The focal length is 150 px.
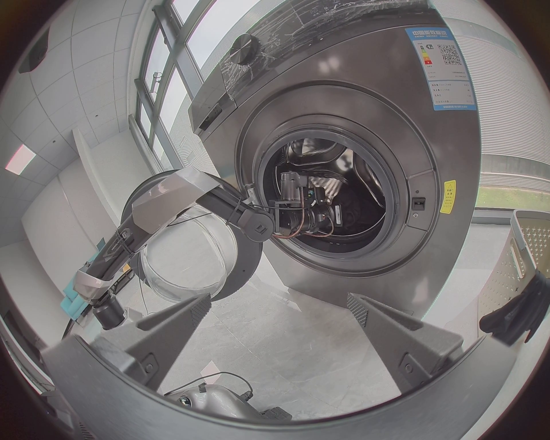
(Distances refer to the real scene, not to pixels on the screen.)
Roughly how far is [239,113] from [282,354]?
30.07 inches

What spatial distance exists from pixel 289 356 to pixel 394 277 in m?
0.464

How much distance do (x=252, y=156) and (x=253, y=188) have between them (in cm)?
9.6

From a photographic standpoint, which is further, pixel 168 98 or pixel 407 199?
pixel 168 98

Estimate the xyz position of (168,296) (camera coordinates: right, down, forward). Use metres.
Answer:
(-0.319, 0.228, 0.351)

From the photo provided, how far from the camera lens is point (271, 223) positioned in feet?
0.894

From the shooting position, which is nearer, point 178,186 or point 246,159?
point 178,186

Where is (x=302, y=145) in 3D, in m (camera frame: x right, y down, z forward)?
(0.106, -0.290, 0.544)

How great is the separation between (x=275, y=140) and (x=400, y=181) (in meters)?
0.235

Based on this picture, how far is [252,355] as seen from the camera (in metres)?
0.472

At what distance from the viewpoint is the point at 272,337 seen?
51.8 cm

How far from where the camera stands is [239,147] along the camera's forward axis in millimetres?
333

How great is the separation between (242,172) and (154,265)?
39.9 centimetres

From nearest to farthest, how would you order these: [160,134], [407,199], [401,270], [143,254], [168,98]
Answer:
[407,199] → [401,270] → [143,254] → [168,98] → [160,134]

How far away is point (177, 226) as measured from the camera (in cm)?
36.1

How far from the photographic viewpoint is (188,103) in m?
1.200

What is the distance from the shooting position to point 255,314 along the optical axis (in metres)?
0.646

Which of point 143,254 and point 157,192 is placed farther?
point 143,254

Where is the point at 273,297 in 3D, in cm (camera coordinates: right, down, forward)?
(-1.4, 39.1, 69.5)

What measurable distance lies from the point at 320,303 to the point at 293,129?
636 millimetres

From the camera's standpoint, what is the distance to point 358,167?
45.3 cm

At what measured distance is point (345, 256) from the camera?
34.8 centimetres

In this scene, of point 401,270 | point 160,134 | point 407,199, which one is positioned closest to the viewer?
point 407,199
